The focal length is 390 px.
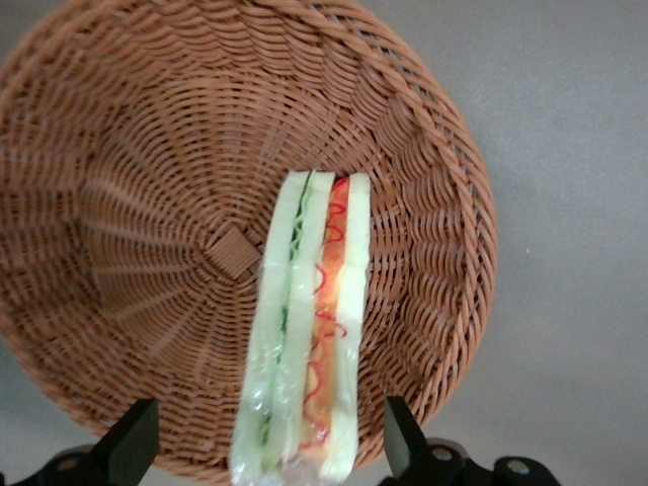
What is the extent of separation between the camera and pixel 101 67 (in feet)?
0.690

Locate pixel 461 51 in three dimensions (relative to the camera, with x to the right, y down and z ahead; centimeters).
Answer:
(7.6, -11.1, 22.1)

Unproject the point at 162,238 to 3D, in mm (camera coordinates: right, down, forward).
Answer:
(-105, -6, 251)

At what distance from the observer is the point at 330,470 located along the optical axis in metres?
0.152

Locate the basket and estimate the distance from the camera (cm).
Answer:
(133,201), 24.6 cm

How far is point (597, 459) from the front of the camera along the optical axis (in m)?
0.283

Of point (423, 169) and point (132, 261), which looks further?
point (132, 261)

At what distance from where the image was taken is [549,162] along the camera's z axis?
0.763 feet

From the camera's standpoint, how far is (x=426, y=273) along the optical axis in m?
0.227

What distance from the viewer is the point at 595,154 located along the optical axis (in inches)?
9.02

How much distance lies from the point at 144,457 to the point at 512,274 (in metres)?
0.225

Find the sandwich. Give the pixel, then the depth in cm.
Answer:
(305, 334), 16.8 cm

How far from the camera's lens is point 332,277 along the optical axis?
0.584 feet

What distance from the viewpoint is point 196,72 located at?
222mm

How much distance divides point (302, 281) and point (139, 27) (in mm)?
154

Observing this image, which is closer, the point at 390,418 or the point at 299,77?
the point at 390,418

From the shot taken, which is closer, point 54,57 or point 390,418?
point 390,418

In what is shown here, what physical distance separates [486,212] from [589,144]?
0.096 metres

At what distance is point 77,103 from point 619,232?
329 millimetres
